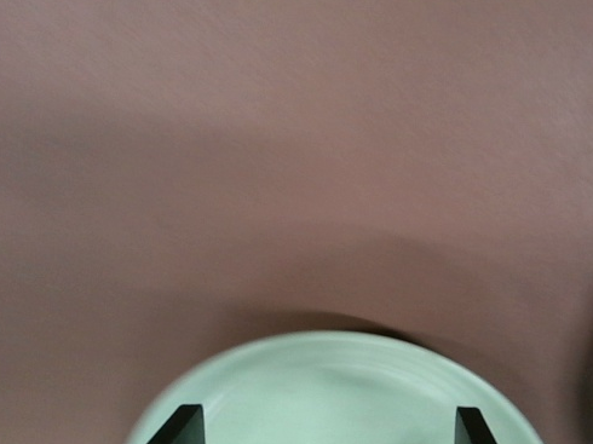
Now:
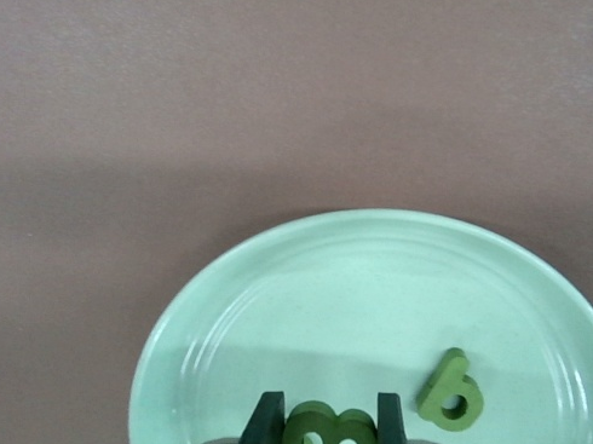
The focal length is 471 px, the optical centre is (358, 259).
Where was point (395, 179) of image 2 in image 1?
[389, 296]
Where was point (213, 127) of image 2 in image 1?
[235, 225]
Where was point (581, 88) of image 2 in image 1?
[560, 248]
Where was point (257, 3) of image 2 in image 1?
[293, 128]
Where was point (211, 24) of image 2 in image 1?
[249, 139]
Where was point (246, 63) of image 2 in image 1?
[274, 177]
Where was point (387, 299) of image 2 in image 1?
[366, 397]
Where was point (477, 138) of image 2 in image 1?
[466, 274]
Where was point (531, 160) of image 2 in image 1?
[509, 299]
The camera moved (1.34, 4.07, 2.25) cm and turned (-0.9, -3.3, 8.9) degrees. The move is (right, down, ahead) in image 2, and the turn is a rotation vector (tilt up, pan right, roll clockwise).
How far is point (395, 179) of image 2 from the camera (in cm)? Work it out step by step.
Match in image 1: (389, 296)
Lens distortion: small
Without the rotation = (389, 296) rotated by (0.9, 3.3, -8.9) degrees = (421, 281)
Shift in y = 281 - 179 = 102 px
Pixels from centre = 281 - 259 = 22 px
Depth = (focal length × move down - pixels from centre × move ahead) / shift = (471 × 4.07 - 22 × 2.25) / 102 = (1916.97 - 49.5) / 102 = 1867.47 / 102 = 18.3 cm
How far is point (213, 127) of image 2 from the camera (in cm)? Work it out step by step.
Match in image 1: (235, 225)
Lens distortion: small
Without the rotation = (235, 225) rotated by (0.9, 3.3, -8.9) degrees = (259, 235)
Shift in y = 235 - 127 = 108 px
Pixels from centre = 235 - 259 = -24 px
Depth = (focal length × move down - pixels from centre × move ahead) / shift = (471 × 4.07 - (-24) × 2.25) / 108 = (1916.97 - (-54)) / 108 = 1970.97 / 108 = 18.2 cm
